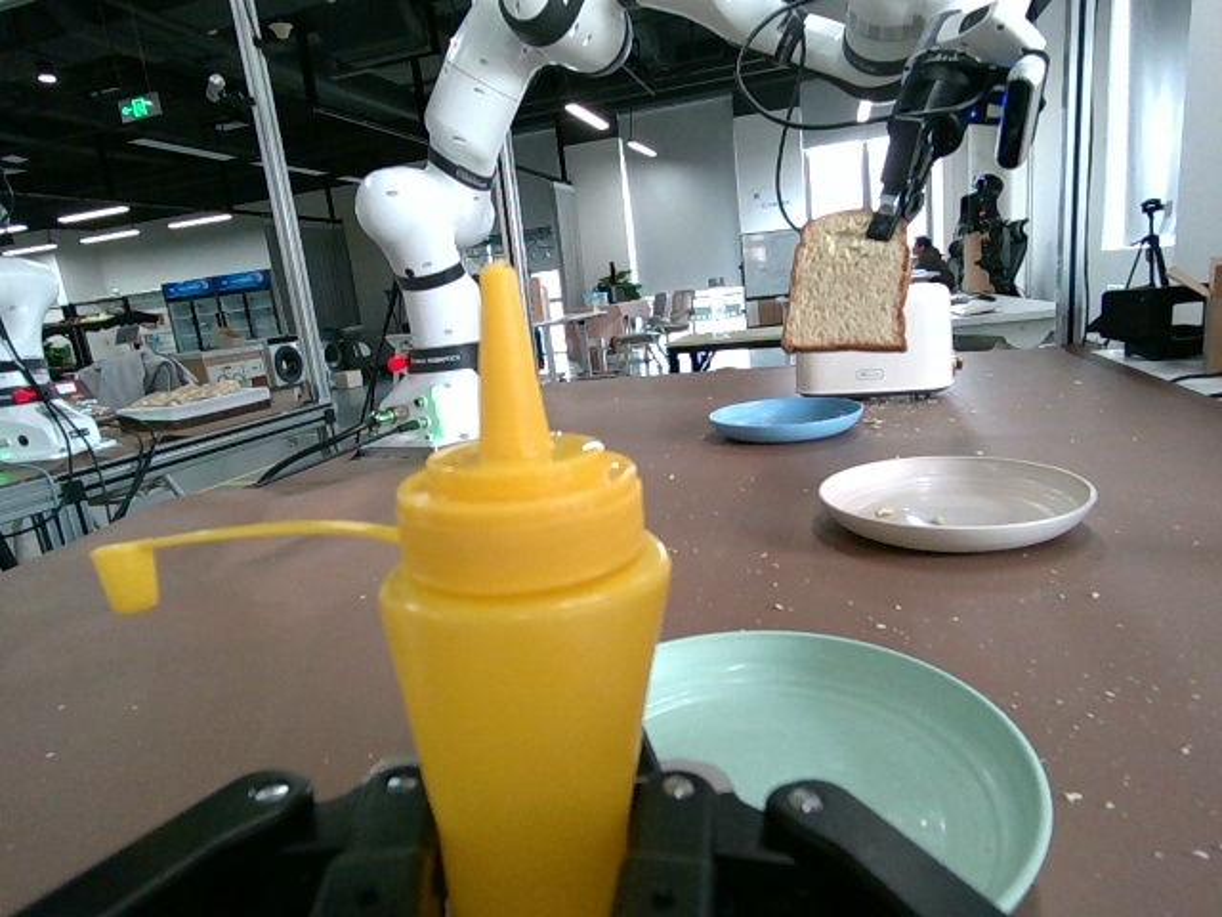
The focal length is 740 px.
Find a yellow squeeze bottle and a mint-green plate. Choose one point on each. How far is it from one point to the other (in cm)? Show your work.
Yellow squeeze bottle: at (524, 600), depth: about 9.4 cm
Mint-green plate: at (778, 707), depth: about 34.2 cm
Difference across the image: about 13.0 cm
Depth difference = 34.2 - 9.4 = 24.8 cm
Distance = sqrt(difference across the image^2 + depth difference^2) = sqrt(13.0^2 + 24.8^2) = 28.0 cm
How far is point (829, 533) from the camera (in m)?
0.578
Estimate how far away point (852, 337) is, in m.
0.680
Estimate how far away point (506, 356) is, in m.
0.095
